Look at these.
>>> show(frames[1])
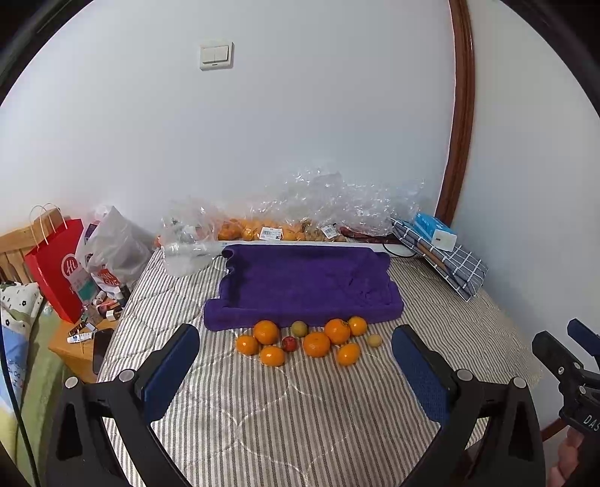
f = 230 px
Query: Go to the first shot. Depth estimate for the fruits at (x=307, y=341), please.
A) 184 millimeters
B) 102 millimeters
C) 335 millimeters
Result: C)
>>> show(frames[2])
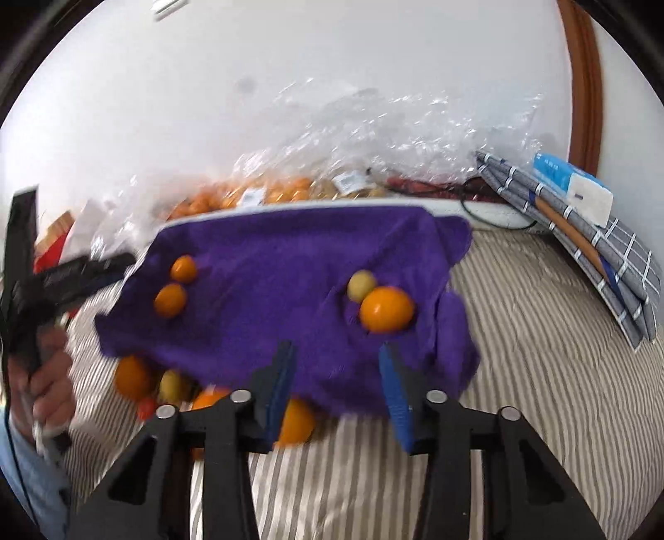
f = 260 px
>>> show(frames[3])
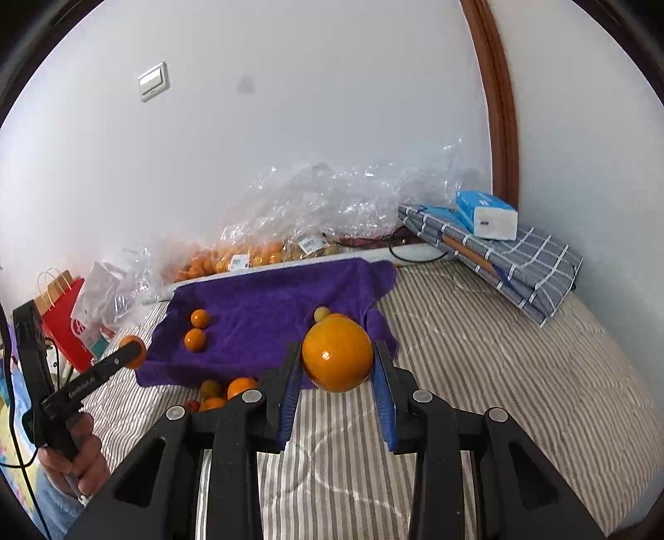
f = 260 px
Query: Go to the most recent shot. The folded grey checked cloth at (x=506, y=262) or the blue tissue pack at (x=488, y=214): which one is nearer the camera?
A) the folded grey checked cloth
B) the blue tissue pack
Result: A)
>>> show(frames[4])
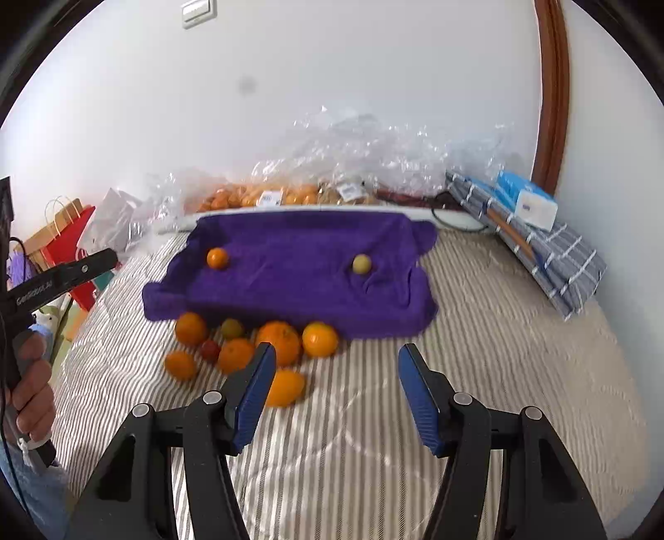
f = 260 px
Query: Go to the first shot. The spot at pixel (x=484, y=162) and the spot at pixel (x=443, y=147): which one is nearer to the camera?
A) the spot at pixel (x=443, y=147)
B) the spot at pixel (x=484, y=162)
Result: B)
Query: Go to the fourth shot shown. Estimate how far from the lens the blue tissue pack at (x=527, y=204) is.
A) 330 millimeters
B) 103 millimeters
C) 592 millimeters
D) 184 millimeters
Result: A)
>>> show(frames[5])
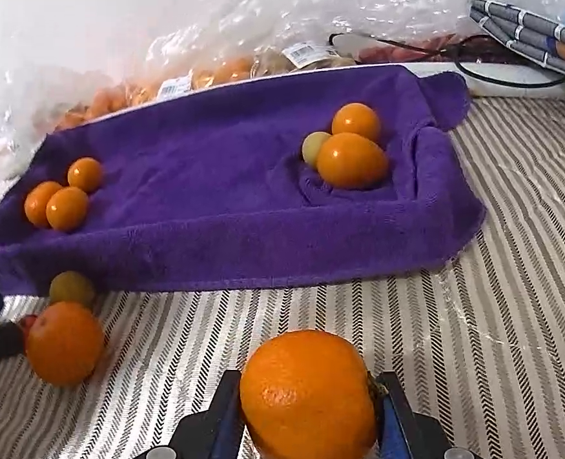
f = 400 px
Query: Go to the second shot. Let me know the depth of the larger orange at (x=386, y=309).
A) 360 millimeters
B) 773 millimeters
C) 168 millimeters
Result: C)
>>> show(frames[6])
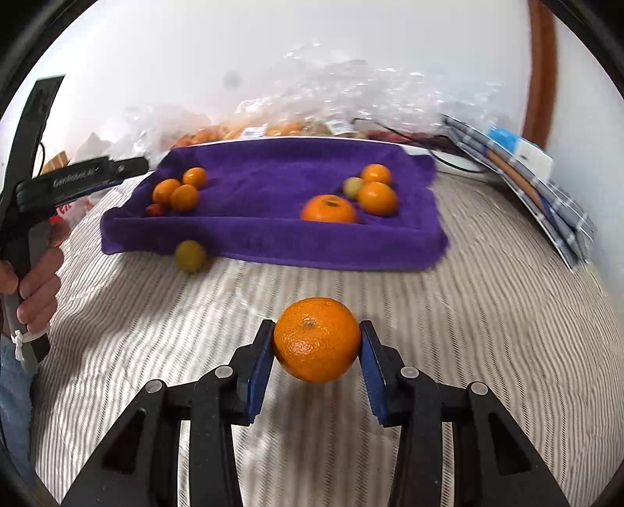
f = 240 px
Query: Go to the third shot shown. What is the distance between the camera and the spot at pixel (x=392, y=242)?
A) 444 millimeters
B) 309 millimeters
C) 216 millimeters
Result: A)
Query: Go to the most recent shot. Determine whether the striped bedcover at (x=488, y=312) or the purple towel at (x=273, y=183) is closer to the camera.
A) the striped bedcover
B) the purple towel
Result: A)
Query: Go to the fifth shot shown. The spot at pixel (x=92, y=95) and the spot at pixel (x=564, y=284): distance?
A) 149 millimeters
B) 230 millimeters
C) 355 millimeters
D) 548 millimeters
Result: D)
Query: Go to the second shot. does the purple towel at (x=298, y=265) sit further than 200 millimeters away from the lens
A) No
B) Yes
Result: B)
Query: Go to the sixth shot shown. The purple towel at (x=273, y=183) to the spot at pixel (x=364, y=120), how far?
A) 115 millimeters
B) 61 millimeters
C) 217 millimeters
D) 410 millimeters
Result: C)
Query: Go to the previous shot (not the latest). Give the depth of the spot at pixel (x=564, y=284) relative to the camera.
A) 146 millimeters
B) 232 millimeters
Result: A)
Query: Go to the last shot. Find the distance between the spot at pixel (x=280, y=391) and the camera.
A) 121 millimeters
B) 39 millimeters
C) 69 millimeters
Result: A)
